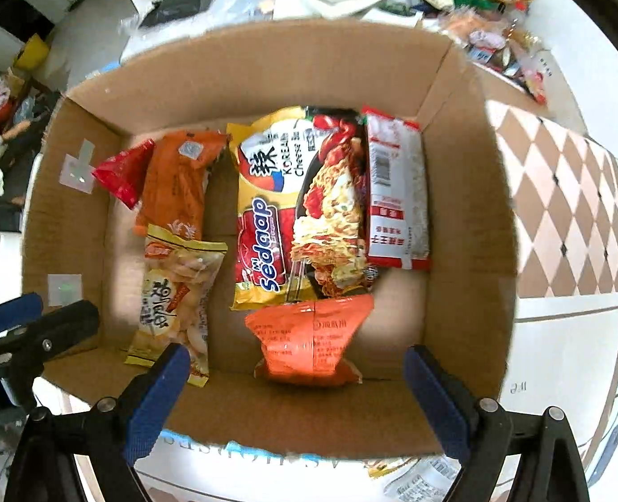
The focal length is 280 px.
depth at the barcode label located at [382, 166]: 0.197 m
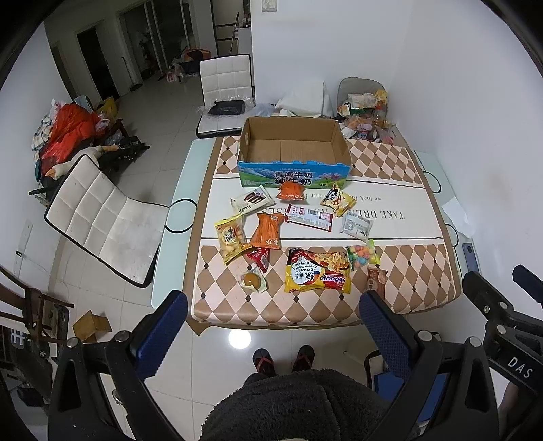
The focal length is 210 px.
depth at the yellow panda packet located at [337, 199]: 0.585 m
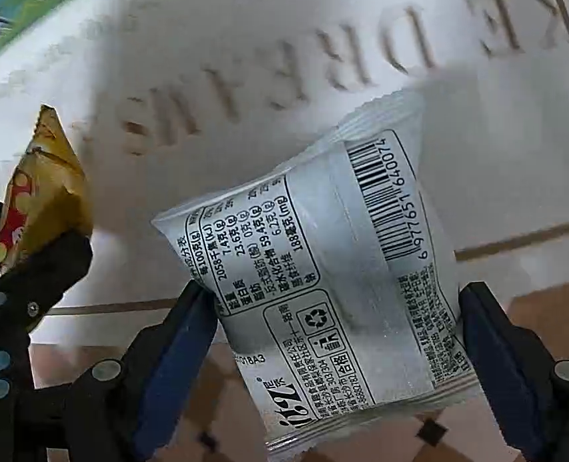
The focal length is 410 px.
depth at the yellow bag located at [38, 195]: 0.121 m
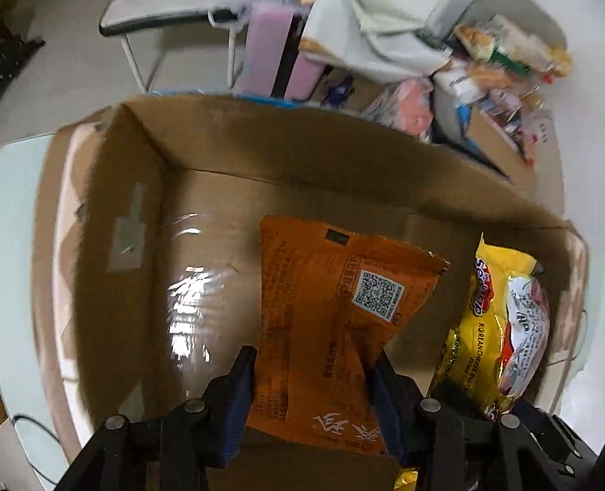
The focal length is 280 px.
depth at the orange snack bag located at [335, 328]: 0.093 m
